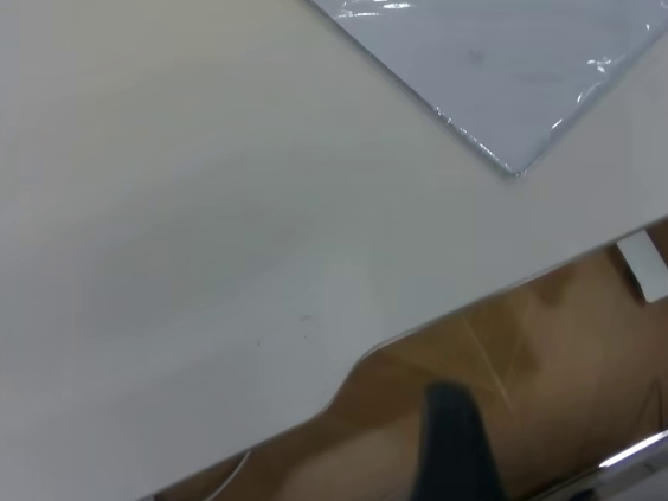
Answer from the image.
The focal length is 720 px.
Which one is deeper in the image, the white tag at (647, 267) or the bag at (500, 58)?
Looks like the white tag.
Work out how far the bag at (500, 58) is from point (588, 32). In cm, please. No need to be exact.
Estimated: 7 cm.
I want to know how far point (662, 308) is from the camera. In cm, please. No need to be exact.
About 141 cm.
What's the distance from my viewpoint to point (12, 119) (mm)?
About 507 mm.
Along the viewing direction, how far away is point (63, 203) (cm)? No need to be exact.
About 49 cm from the camera.
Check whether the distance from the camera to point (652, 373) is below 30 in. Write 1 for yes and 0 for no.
0
